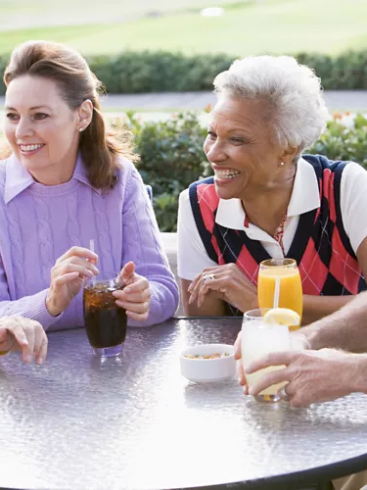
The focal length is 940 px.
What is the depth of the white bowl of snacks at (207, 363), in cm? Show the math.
Edge pixels: (179, 363), (236, 363)
Physical size ≈ 14.0 cm
Size in the image = 236 - 179 = 57 px
Depth = focal length × physical size / size in the image = 940 × 14.0 / 57 = 230.9 cm
